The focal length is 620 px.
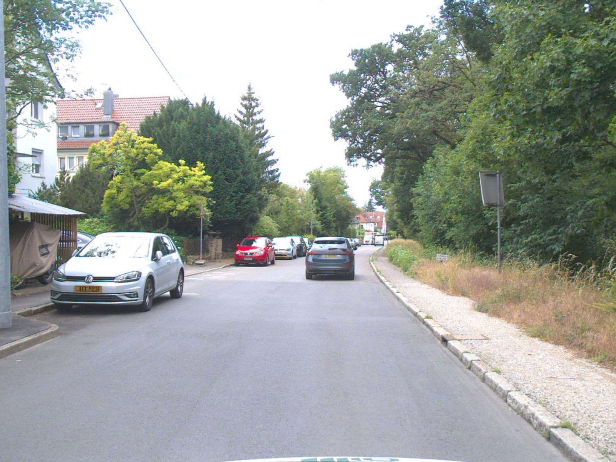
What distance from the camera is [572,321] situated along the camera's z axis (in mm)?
8097

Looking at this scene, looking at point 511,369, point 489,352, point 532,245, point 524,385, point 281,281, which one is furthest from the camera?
point 281,281

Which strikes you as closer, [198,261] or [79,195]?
[198,261]

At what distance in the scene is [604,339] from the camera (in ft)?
24.5

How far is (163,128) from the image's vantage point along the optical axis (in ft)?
124

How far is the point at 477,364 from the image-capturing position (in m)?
7.20

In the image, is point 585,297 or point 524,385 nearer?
point 524,385

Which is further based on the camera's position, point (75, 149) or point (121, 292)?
point (75, 149)

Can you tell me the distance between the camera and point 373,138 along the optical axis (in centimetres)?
5991

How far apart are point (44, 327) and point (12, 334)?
2.31 feet

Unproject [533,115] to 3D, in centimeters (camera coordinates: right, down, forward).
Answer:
(473, -231, 1299)

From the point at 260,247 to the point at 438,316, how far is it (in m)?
21.2

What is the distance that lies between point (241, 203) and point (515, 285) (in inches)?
990

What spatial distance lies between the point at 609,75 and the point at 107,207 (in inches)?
951

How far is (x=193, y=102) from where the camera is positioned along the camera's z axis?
3913 centimetres

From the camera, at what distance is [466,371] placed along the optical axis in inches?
283

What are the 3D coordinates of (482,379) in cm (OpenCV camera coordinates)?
(189, 154, 672)

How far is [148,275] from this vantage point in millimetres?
11796

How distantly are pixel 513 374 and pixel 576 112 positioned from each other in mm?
7893

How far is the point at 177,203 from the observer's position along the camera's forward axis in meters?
29.0

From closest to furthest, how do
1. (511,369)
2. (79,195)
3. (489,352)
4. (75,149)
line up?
(511,369)
(489,352)
(79,195)
(75,149)

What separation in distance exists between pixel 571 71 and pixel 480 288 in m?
5.30

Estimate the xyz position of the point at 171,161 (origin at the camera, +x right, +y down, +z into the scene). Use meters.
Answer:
(-7.58, -3.67, 34.76)
